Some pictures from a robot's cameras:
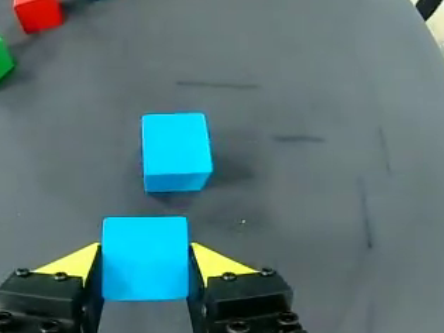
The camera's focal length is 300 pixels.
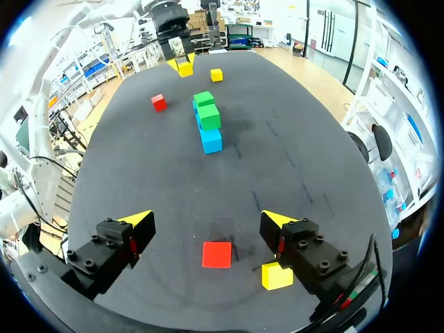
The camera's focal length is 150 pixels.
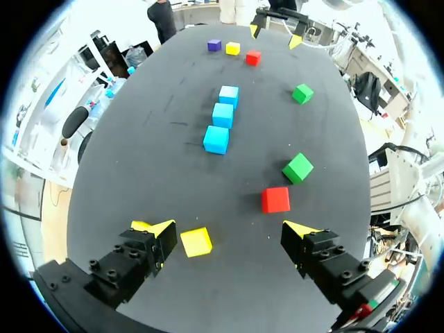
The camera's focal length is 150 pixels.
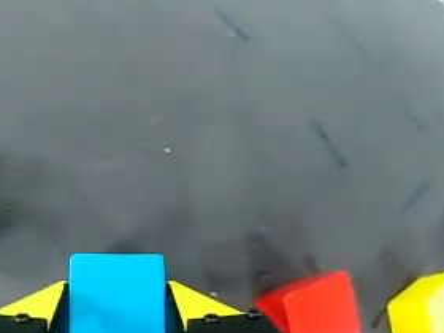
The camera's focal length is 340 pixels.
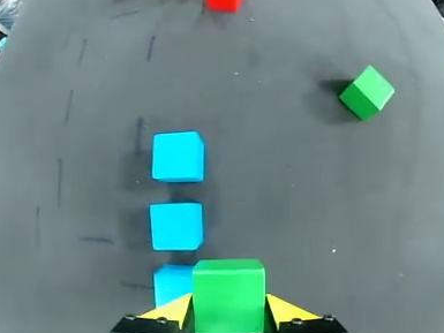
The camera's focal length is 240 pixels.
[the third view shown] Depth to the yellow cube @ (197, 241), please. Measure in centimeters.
15.6
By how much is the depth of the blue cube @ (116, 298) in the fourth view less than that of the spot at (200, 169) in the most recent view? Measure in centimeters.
7.3
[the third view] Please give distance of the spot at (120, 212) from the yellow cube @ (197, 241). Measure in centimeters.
15.1
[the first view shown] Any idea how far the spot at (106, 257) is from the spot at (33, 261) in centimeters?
6.5
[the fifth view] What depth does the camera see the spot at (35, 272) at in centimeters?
17.9
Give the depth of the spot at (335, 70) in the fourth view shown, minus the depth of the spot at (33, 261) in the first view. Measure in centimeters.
7.4
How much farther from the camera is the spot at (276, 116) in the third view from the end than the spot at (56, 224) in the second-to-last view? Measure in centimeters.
11.9
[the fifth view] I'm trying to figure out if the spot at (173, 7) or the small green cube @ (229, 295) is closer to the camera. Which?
small green cube @ (229, 295)
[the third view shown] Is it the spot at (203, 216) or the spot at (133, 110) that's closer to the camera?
spot at (203, 216)
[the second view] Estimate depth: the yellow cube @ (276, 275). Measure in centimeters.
12.8
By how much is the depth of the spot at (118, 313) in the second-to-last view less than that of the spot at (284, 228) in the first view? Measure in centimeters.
6.8
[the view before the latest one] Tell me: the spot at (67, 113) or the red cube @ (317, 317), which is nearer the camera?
red cube @ (317, 317)
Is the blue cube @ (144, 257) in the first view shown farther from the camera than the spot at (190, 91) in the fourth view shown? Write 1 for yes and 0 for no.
0
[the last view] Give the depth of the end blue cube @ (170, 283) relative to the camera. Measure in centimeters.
14.2
